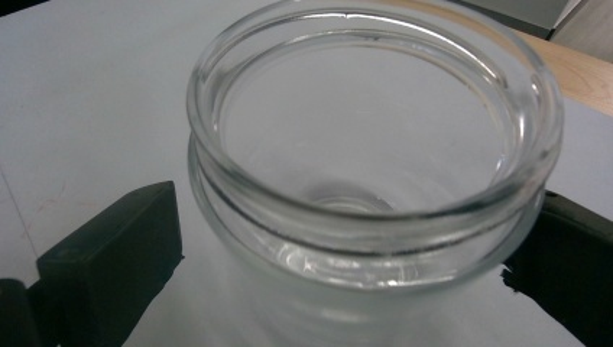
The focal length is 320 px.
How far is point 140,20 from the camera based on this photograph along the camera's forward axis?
0.293m

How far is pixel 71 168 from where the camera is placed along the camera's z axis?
191 millimetres

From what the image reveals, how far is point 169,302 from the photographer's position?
141mm

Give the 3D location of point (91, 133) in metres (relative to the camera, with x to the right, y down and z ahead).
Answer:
(-0.143, -0.026, 0.208)

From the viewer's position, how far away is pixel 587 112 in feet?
0.679

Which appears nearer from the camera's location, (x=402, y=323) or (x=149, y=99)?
(x=402, y=323)

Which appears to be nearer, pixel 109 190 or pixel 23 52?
pixel 109 190

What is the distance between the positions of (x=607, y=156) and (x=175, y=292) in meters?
0.250

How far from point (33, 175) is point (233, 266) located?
5.65 inches

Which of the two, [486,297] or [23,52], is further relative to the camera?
[23,52]

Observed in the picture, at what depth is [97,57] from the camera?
26.0 centimetres

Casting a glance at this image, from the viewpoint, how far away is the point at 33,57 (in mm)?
263

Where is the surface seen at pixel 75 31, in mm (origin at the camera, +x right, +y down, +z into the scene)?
(-211, -130, 286)

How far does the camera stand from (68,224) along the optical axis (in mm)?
167

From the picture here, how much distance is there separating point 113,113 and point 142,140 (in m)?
0.039

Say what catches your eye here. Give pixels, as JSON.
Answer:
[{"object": "jar", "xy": [372, 166]}]

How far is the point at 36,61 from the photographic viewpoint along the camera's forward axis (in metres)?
0.259
